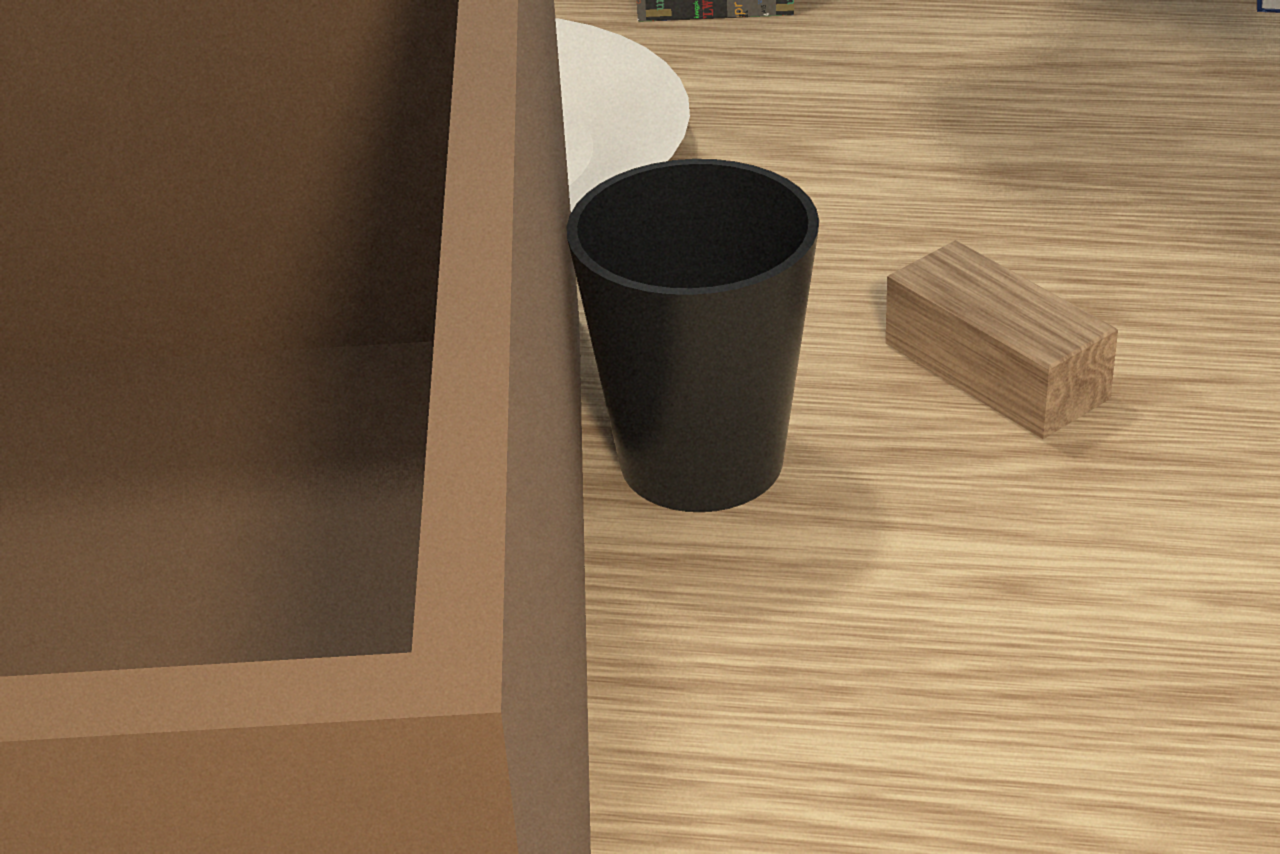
> Tell me which of the point at (466, 203) and the block at (1000, 338) sits nearer to the lens.
point at (466, 203)
> Work out how far the cup at (696, 346) is from the camera's viewpoint. Give it in centimetres. Roughly is fine.
58
> Camera-to-point at (242, 481) range, in centimetres? Roughly is fine.
64
> Range to the point at (558, 33), in centimetres? Roughly is fine.
84
> For this image, determine the depth of the point at (85, 656). Give it in centimetres. Roughly is fine.
59
> What's the camera's distance to the point at (228, 93), in centimetres? Roughly is fine.
64
